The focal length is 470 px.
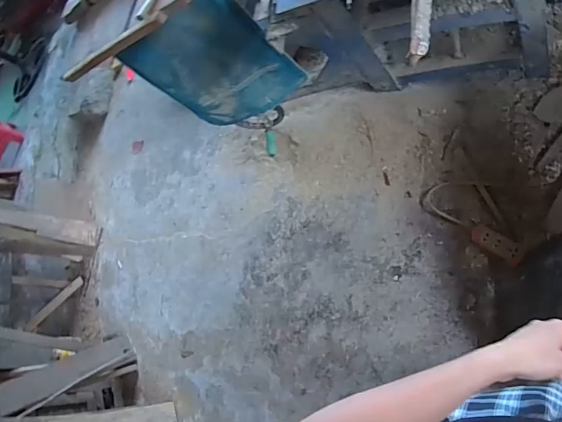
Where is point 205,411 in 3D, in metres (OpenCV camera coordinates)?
(-0.311, 0.687, 1.579)

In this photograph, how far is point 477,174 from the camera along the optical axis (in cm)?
125.1

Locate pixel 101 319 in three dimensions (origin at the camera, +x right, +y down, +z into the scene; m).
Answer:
(-0.859, 0.432, 2.019)

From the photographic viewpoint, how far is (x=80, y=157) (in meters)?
2.45

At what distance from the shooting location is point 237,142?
180.6 centimetres

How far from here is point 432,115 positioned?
1.36 metres

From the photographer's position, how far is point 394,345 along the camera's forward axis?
4.202 feet

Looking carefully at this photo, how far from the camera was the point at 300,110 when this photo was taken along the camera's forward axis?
5.285 ft

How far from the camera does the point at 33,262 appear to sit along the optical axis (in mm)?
2209

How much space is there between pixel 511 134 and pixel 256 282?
94.4 cm

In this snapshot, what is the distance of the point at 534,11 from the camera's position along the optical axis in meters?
0.96

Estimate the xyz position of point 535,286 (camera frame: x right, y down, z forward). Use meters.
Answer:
(0.678, 0.194, 1.109)

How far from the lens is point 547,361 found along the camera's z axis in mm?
381

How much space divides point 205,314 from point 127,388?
62.5cm
